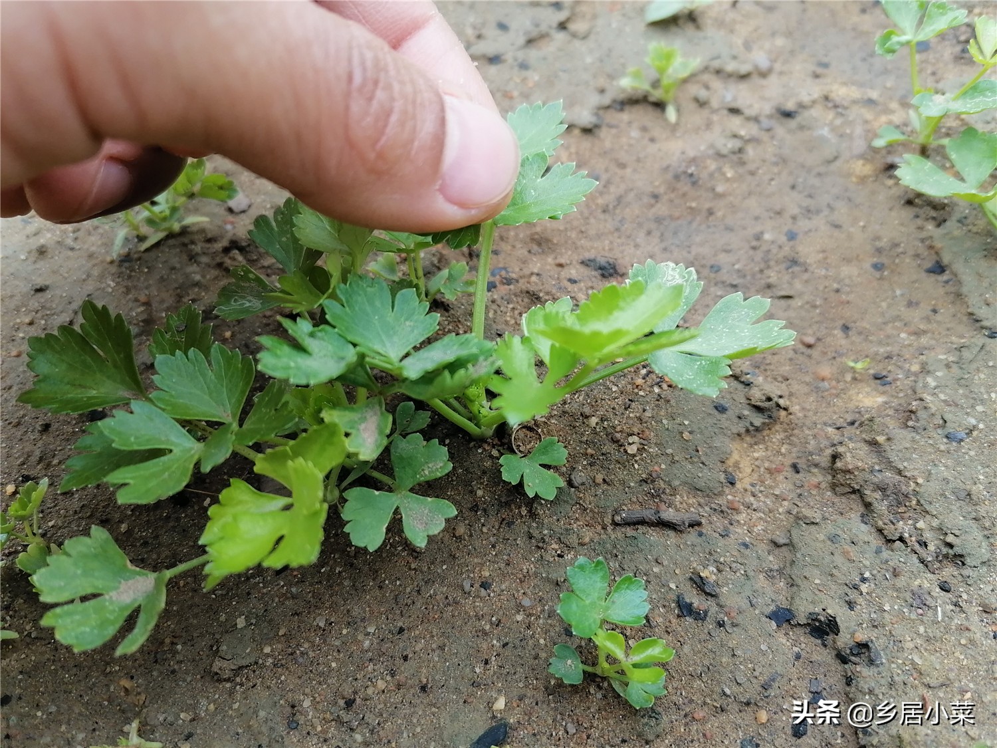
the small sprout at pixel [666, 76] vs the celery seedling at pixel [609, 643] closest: the celery seedling
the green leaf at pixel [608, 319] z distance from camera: 142 mm
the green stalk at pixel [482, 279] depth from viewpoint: 174 mm
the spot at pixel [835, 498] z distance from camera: 174 mm
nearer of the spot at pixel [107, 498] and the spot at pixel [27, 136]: the spot at pixel [27, 136]
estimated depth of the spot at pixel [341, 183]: 148 mm
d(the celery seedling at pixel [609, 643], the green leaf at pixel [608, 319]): 49 mm
